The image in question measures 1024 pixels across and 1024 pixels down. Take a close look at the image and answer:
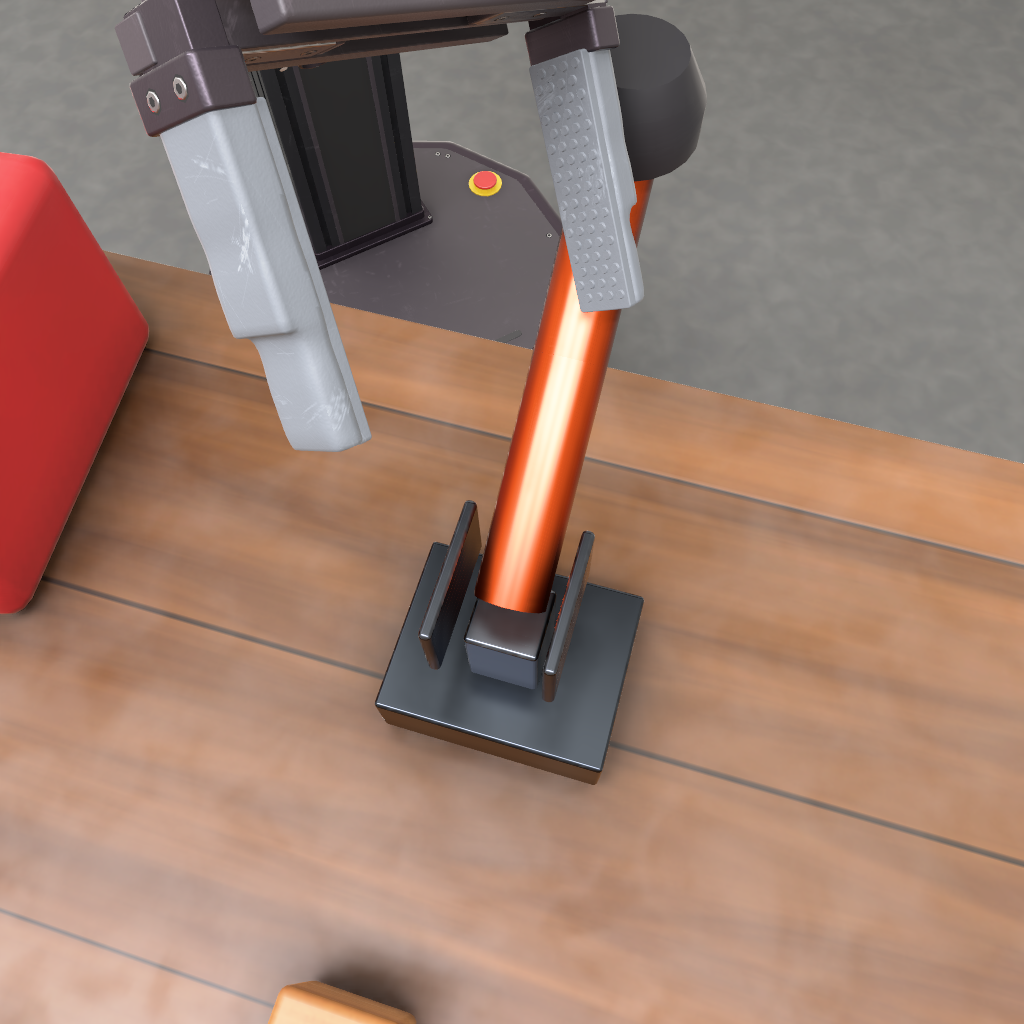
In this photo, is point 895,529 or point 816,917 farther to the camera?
point 895,529

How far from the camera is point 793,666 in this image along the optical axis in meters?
0.418

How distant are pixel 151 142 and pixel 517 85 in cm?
70.9

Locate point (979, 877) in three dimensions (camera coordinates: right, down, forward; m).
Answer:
(0.197, 0.154, 0.377)

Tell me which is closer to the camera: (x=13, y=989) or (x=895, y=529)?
(x=13, y=989)

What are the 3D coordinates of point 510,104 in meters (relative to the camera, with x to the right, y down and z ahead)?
(-0.003, -0.786, 1.722)

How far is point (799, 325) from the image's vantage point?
148.3 cm

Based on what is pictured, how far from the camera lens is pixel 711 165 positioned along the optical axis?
1.643 meters

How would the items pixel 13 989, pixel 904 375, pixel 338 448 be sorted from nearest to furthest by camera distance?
1. pixel 338 448
2. pixel 13 989
3. pixel 904 375

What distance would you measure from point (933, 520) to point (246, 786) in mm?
355

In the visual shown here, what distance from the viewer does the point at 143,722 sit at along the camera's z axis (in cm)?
41.2

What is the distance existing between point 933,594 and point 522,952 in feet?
0.830

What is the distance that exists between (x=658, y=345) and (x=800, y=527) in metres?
1.065

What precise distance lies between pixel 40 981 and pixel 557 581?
0.270m

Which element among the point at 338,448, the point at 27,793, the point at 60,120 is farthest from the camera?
the point at 60,120

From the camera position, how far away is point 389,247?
1.233 m

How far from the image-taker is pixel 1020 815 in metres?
0.387

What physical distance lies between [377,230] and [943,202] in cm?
103.8

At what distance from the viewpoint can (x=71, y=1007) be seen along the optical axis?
14.25 inches

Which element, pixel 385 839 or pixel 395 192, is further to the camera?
pixel 395 192

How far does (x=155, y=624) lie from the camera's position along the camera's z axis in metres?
0.432

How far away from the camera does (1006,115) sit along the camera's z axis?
1685 mm

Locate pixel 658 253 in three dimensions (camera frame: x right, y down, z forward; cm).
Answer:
(25.5, -45.0, 155.5)
